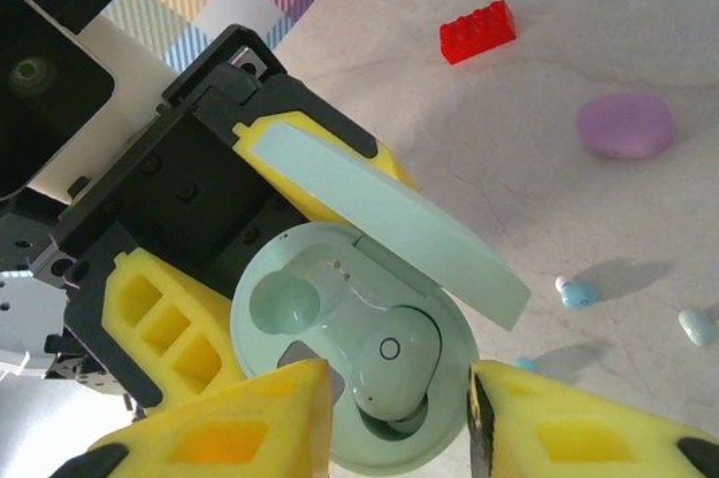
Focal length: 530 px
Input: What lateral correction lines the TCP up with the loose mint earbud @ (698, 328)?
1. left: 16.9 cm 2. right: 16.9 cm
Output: 2
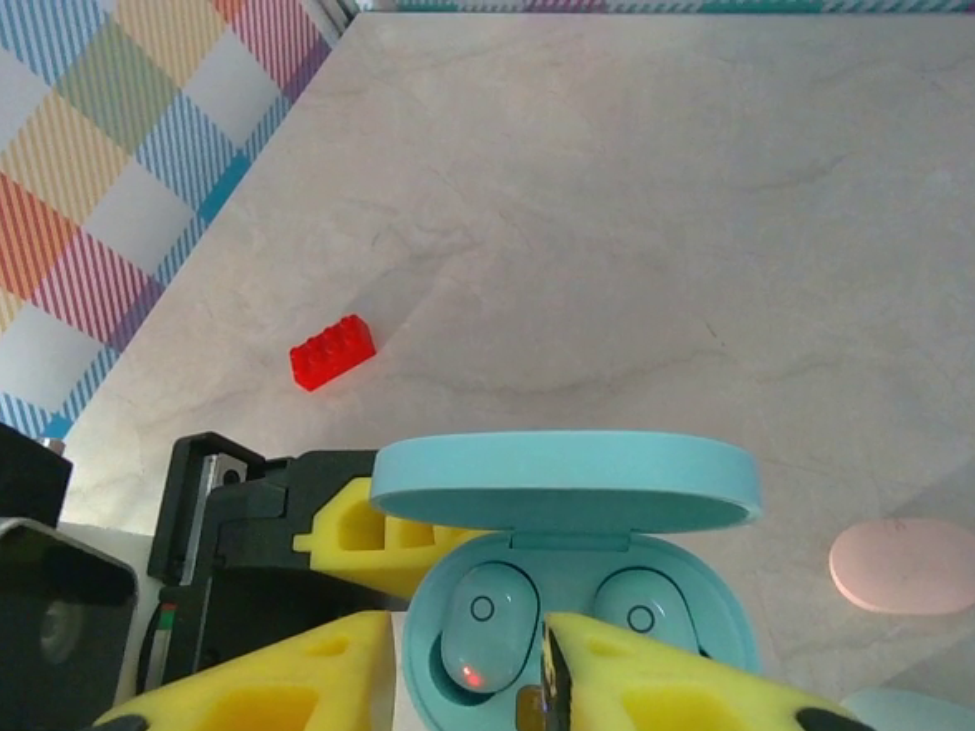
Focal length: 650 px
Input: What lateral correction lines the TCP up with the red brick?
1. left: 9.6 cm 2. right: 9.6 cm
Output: 1
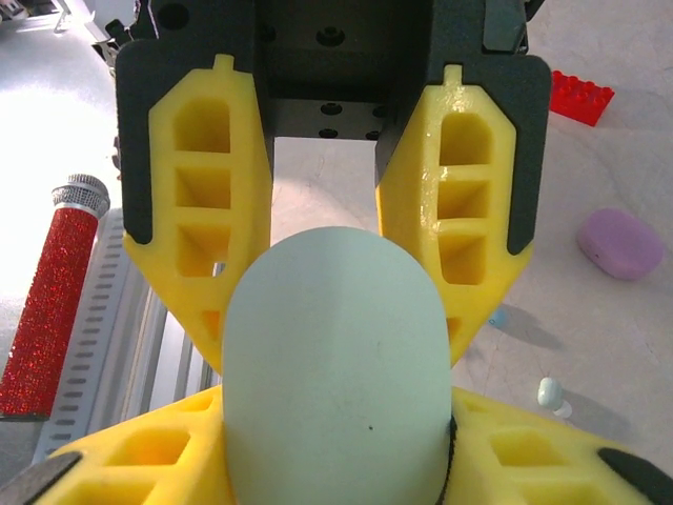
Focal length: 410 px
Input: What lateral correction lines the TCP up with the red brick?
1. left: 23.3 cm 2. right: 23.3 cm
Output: 2
